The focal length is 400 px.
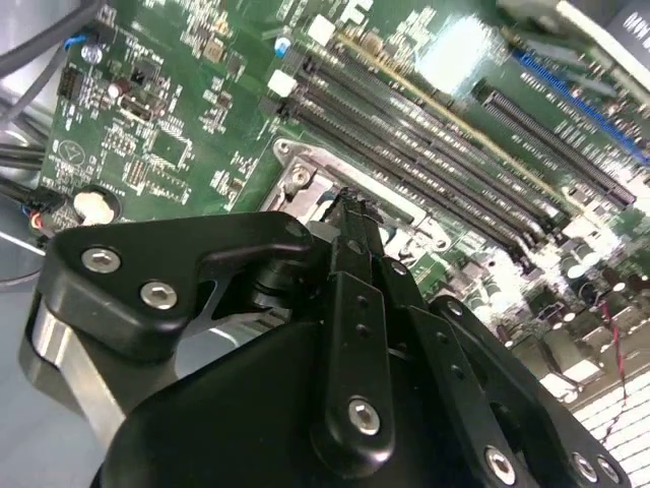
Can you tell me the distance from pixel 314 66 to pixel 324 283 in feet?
0.31

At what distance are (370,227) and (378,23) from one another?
3.13 inches

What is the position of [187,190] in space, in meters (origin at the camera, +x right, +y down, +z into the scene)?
(-0.067, -0.026, 0.200)

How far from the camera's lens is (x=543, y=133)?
0.541 feet

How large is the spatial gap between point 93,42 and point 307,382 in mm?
166

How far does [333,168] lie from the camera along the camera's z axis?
0.19 metres

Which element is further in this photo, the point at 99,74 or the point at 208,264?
the point at 99,74

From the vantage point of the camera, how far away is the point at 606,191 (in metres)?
0.18

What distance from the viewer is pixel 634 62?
0.10 m

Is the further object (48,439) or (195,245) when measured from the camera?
(48,439)

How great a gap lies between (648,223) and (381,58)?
157mm

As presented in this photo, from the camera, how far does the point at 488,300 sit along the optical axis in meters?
0.23

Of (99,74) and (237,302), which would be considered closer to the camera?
(237,302)

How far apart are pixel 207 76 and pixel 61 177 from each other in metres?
0.09

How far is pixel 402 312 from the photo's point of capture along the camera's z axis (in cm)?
10.2

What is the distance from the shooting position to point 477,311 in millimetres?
225

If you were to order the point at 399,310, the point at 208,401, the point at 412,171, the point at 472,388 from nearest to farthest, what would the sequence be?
the point at 208,401
the point at 472,388
the point at 399,310
the point at 412,171

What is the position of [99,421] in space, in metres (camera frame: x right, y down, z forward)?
(-0.037, 0.030, 0.066)

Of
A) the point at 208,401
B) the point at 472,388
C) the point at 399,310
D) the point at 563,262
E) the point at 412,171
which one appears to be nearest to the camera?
the point at 208,401

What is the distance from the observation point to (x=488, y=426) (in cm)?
7.2

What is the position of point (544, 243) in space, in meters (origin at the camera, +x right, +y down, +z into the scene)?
(0.107, 0.001, 0.194)

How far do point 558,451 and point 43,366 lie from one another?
0.332 ft

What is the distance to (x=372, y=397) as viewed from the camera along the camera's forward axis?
6.7 cm
